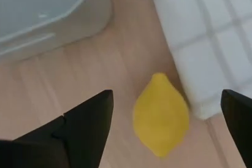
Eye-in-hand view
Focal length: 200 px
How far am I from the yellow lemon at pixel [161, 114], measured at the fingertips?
1.5 inches
